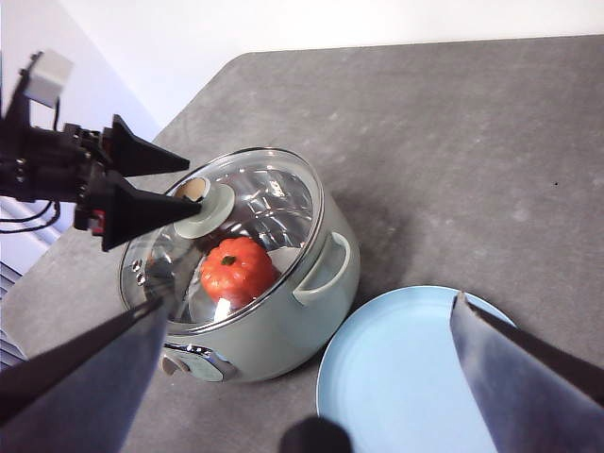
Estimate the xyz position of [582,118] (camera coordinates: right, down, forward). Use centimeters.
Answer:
(33.3, -13.0, 52.1)

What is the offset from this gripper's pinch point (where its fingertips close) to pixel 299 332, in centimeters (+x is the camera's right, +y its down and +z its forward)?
(-0.9, 7.7, 27.4)

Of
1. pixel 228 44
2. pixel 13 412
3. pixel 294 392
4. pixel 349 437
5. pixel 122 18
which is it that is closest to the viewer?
pixel 13 412

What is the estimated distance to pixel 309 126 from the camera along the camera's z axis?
74.2 centimetres

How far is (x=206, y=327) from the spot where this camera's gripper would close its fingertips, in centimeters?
26.6

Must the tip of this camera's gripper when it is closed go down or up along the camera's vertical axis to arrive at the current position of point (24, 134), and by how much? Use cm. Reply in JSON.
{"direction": "up", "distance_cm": 10.0}

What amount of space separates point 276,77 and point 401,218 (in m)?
0.51

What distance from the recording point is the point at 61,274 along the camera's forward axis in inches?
29.79

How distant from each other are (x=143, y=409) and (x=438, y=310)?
1.194ft

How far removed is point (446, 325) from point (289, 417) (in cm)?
18.6

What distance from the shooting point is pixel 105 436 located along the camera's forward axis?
97 millimetres

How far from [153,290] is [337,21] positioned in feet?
2.08

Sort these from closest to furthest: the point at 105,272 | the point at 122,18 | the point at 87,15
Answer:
the point at 105,272, the point at 122,18, the point at 87,15

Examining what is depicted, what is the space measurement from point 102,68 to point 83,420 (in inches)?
61.48

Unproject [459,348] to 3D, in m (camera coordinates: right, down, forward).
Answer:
(0.043, 0.036, 0.124)

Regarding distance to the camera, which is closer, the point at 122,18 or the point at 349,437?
the point at 349,437

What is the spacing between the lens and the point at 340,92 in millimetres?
771

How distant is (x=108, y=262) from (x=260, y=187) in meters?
0.36

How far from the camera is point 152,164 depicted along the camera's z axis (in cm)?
45.4

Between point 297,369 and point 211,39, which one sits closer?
point 297,369

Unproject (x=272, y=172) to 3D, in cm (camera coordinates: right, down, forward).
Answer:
(-4.4, -6.2, 50.0)

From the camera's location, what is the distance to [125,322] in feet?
0.35

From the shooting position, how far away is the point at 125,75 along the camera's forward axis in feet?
4.75

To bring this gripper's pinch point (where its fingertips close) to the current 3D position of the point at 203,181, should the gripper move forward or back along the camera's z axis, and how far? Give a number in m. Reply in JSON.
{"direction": "forward", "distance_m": 0.281}

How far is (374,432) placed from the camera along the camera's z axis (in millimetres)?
392

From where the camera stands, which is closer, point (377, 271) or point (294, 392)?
point (294, 392)

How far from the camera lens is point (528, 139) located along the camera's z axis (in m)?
0.53
